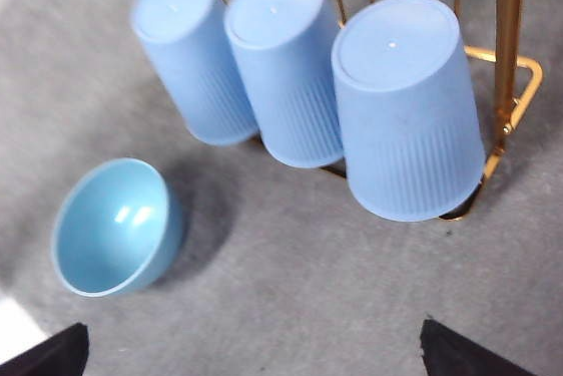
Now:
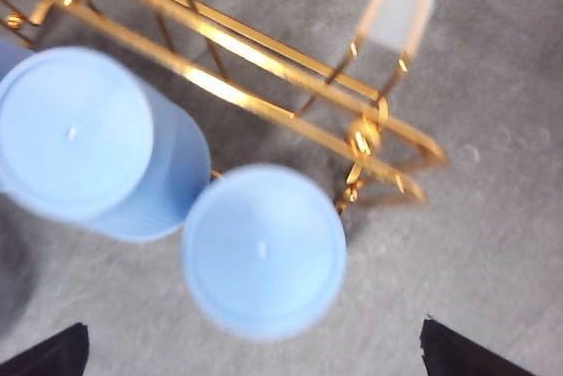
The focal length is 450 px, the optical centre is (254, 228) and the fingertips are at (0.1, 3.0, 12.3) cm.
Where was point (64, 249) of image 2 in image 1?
[253, 205]
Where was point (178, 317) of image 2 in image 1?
[337, 257]
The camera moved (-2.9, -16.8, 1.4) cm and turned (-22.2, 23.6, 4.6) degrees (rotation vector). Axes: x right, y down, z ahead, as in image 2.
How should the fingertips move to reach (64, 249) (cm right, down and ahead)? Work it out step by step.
In image 1: (253, 205)
Lens distortion: small
With the camera's turn undone = (253, 205) rotated by (22.2, -23.6, -4.6) degrees = (32, 11)
Parallax in y = 11 - 249 = -238 px
Pixels from centre = 11 - 228 = -217 px
Depth = (focal length * move down - pixels from centre * move ahead) / parallax = (450 * (-16.8) - (-217) * 1.4) / (-238) = (-7560 - (-303.8)) / (-238) = -7256.2 / (-238) = 30.5 cm
Right of the camera = (x - centre x) * depth / focal length = (64 - 254) * 30.5 / 450 = -12.9 cm
Down from the camera = (y - centre y) * depth / focal length = (249 - 228) * 30.5 / 450 = 1.4 cm
From the fingertips = (right, down, depth) - fingertips = (-12.9, 1.4, 30.5) - (0.1, 3.0, 12.3) = (-13.0, -1.6, 18.2) cm
Between the fingers? no
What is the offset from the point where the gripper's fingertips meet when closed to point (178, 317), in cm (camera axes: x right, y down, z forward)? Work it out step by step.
In image 1: (337, 257)
Lens distortion: small
With the camera's turn undone = (337, 257) rotated by (22.2, -23.6, -4.6) degrees = (141, 75)
Parallax in y = 75 - 317 = -242 px
Pixels from centre = 75 - 228 = -153 px
Depth = (focal length * move down - pixels from centre * move ahead) / parallax = (450 * (-16.8) - (-153) * 1.4) / (-242) = (-7560 - (-214.2)) / (-242) = -7345.8 / (-242) = 30.4 cm
Right of the camera = (x - centre x) * depth / focal length = (178 - 254) * 30.4 / 450 = -5.1 cm
Down from the camera = (y - centre y) * depth / focal length = (317 - 228) * 30.4 / 450 = 6.0 cm
From the fingertips = (right, down, depth) - fingertips = (-5.1, 6.0, 30.4) - (0.1, 3.0, 12.3) = (-5.2, 3.0, 18.1) cm
Between the fingers? no
